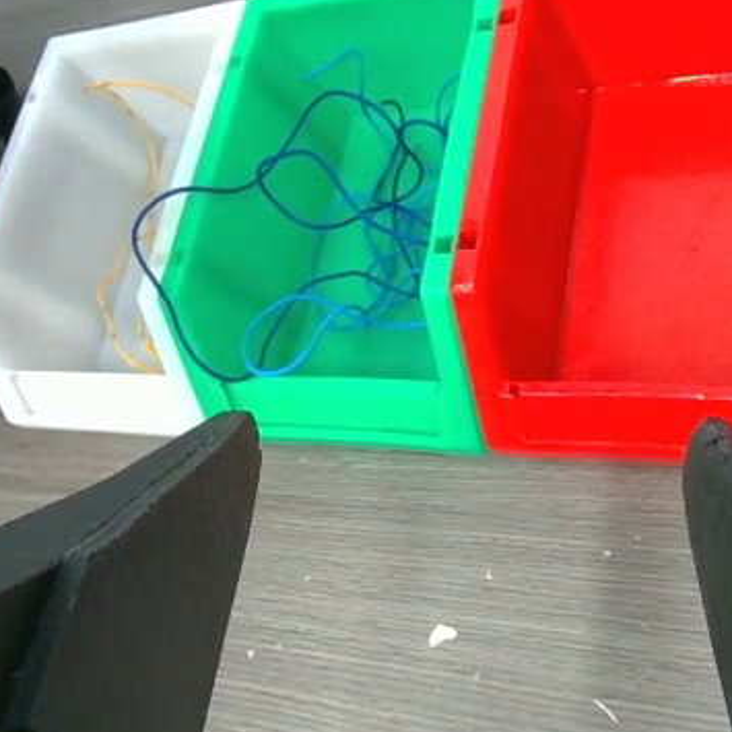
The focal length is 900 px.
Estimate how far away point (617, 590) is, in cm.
30.5
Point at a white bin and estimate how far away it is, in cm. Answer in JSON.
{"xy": [71, 178], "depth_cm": 42.8}
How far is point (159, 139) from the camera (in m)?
0.479
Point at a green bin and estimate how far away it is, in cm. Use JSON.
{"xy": [374, 390], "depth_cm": 32.1}
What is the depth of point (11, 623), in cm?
7.3
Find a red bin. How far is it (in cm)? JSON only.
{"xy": [664, 260], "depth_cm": 34.3}
